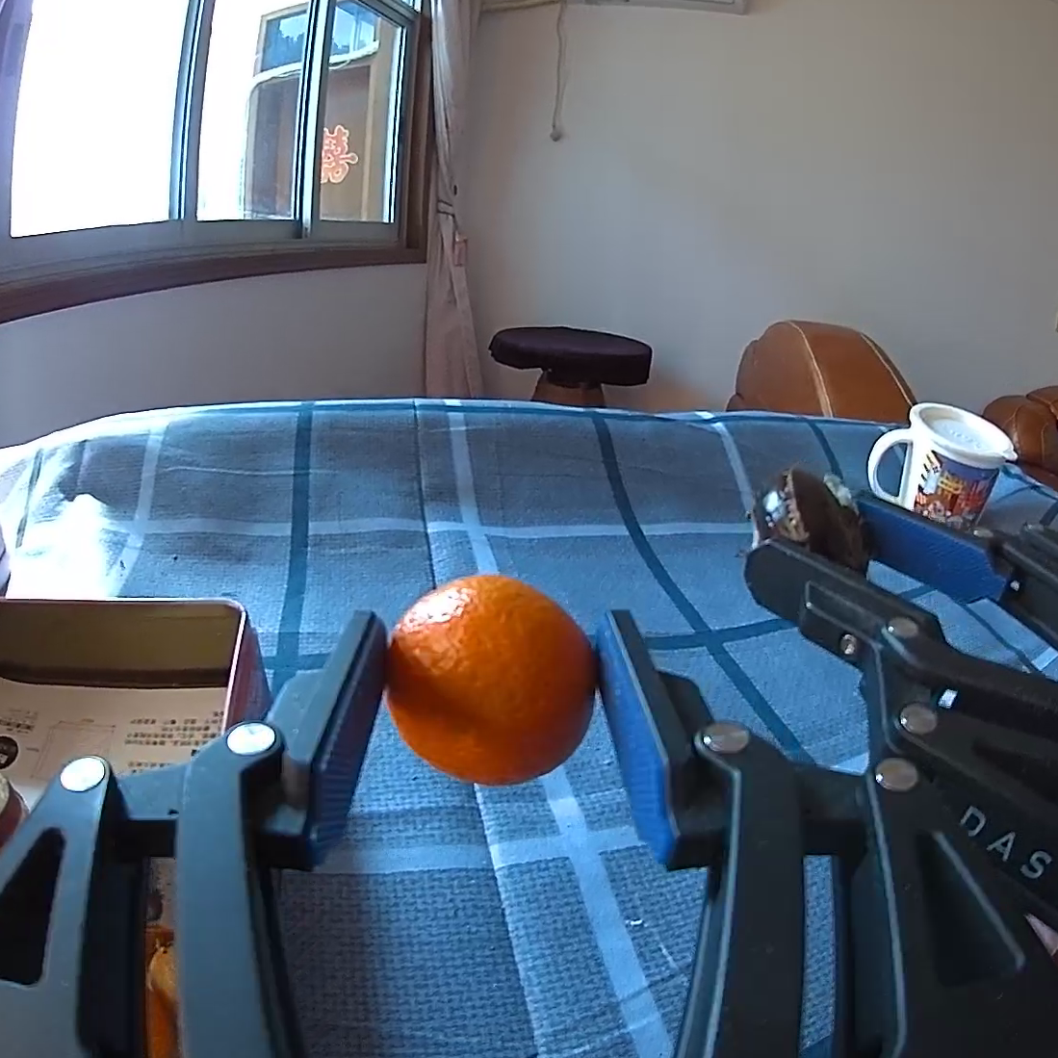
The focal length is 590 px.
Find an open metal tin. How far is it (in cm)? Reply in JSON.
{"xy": [102, 617], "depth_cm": 19.8}
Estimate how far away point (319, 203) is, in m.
1.662
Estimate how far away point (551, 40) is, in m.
2.046
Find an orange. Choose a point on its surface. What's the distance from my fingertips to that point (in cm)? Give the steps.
Where the fingertips would meet: at (488, 630), depth ≈ 13.1 cm
Orange: at (493, 677), depth ≈ 10.5 cm
Ahead = object depth - fingertip depth = 10.5 - 13.1 = -2.6 cm
Right of the fingertips ≈ 0.1 cm
Down from the fingertips ≈ 0.2 cm
Distance = √(ahead² + right² + down²) = √((-2.6)² + 0.1² + 0.2²) = 2.6 cm
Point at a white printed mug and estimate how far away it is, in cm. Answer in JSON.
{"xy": [943, 468], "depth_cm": 34.9}
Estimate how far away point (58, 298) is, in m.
0.863
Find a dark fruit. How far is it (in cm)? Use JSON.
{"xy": [811, 507], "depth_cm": 13.7}
